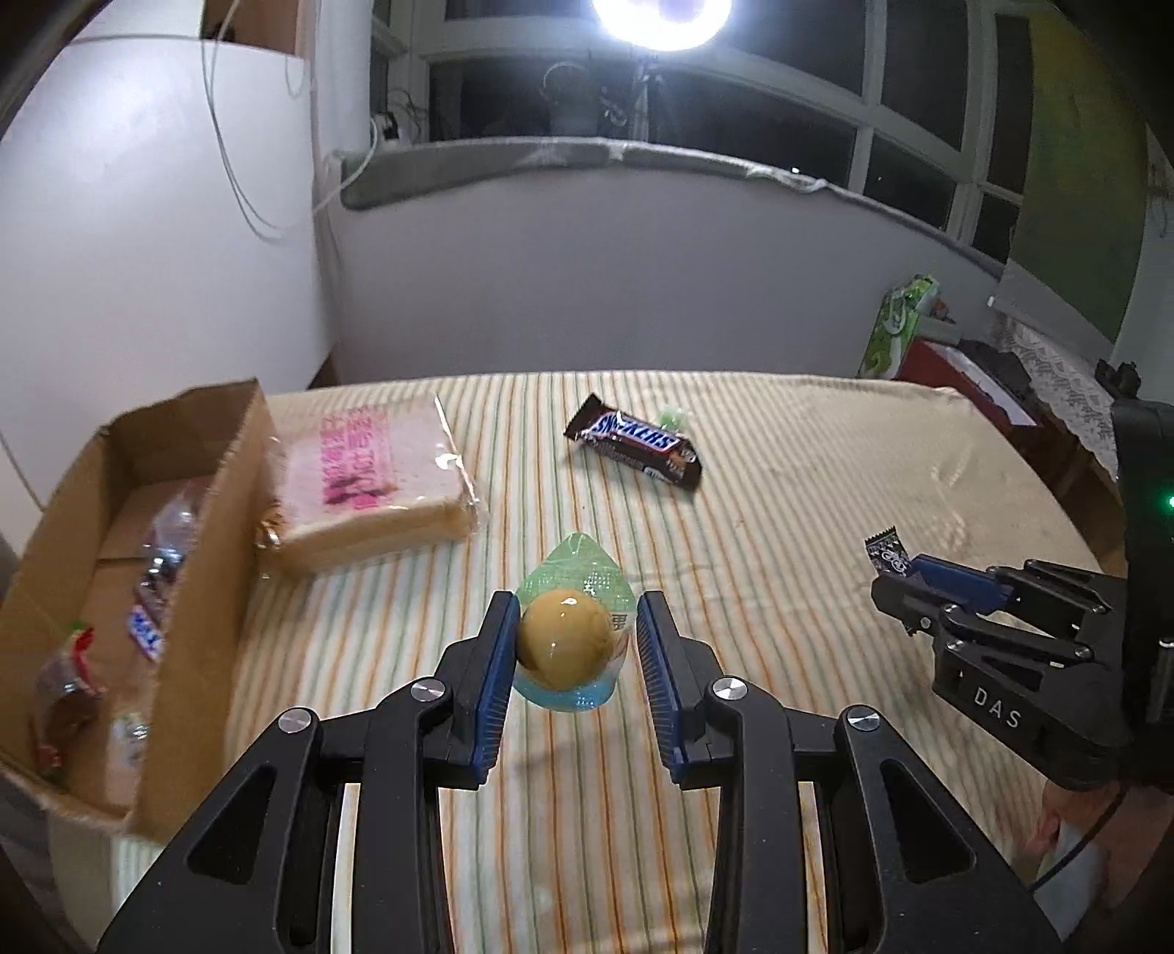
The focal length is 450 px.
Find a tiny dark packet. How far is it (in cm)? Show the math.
Position in the image: (617, 435)
Edges: (575, 413), (701, 472)
Size in the image = √((701 − 575)² + (472 − 413)²) = 139 px
Actual size ≈ 8.5 cm
Distance from the camera = focal length × actual size ÷ size in the image = 450 × 8.5 ÷ 139 = 27.5 cm
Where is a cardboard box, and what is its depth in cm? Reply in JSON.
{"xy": [202, 637], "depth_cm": 12.6}
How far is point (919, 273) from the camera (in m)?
0.713
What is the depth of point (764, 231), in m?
0.656
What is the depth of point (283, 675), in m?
0.156
